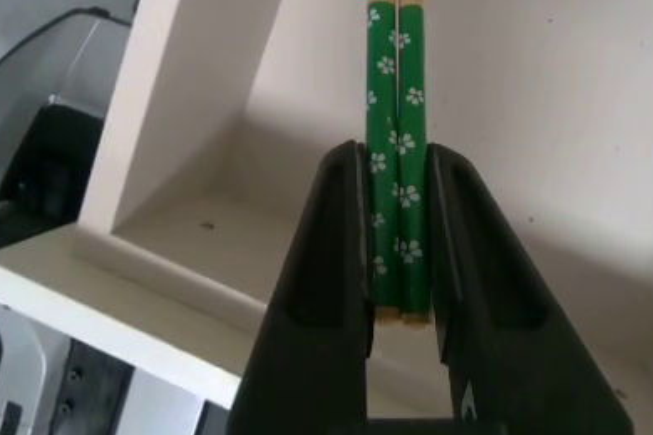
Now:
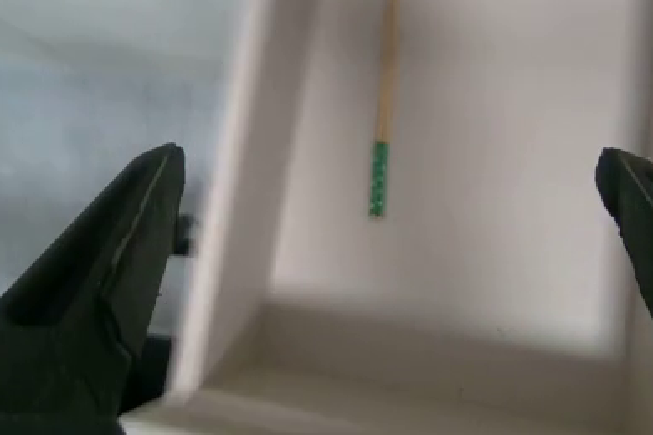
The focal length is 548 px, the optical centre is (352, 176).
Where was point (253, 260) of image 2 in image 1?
[227, 62]
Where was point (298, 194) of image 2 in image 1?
out of view
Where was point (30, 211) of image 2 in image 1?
out of view
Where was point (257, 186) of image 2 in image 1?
out of view
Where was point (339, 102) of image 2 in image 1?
out of view
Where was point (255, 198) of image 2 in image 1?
out of view
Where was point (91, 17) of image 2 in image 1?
out of view
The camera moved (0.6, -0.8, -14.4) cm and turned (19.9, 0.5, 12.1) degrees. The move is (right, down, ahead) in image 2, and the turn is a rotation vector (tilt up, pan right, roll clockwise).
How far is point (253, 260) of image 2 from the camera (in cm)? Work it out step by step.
Match in image 1: (227, 62)
Lens distortion: small
Without the rotation = (227, 62) rotated by (-19.9, -0.5, -12.1) degrees = (221, 282)
Shift in x = 221 - 253 = -32 px
Pixels from centre = 221 - 352 = -131 px
Depth = (focal length * move right - pixels from centre * move ahead) / shift = (548 * 0.6 - (-131) * (-14.4)) / (-32) = (328.8 - 1886.4) / (-32) = -1557.6 / (-32) = 48.7 cm
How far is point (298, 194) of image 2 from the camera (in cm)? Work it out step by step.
Match in image 1: out of view, so can't triangulate
Depth by eye ≈ 54.7 cm
